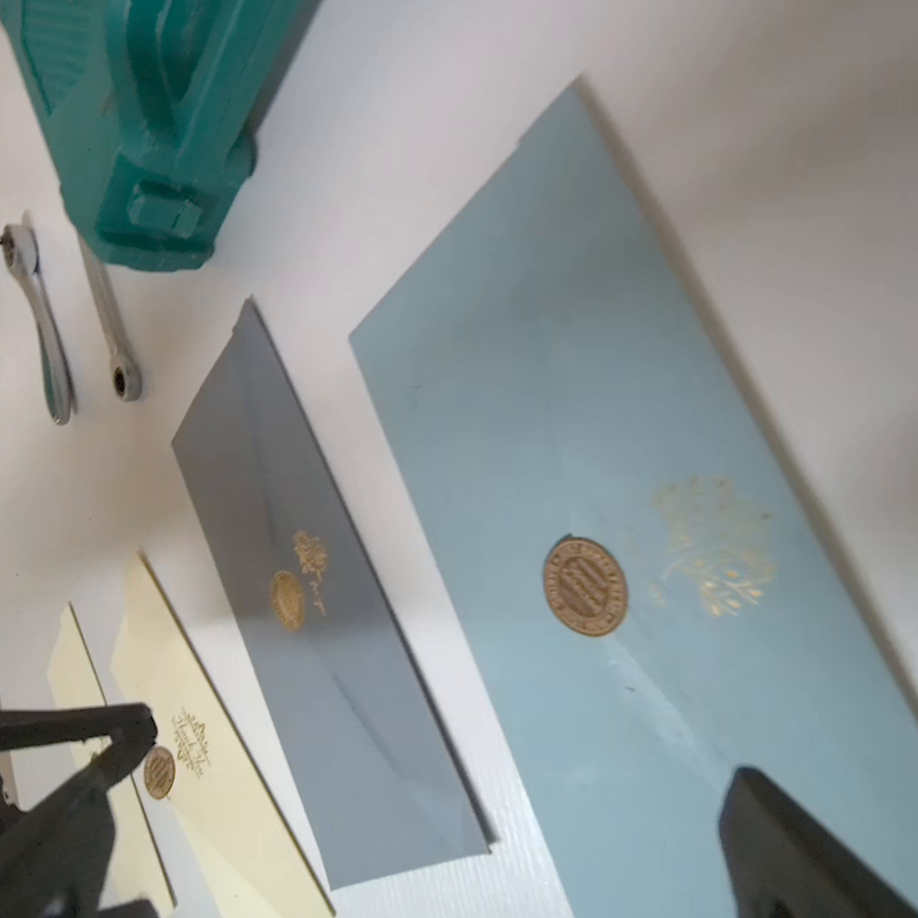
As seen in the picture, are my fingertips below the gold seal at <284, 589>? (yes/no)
Yes
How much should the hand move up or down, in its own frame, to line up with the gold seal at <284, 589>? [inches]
Down 3.4 inches
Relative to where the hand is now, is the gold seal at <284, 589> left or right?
Left
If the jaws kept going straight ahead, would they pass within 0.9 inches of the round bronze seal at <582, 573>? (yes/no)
No
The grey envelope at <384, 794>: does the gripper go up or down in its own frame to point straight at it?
Down
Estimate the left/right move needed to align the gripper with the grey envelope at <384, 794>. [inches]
Left 0.4 inches
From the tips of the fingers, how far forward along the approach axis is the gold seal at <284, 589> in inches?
6.4 inches
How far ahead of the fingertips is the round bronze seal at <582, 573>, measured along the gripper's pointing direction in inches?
3.2 inches
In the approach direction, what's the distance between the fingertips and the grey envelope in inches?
4.0 inches
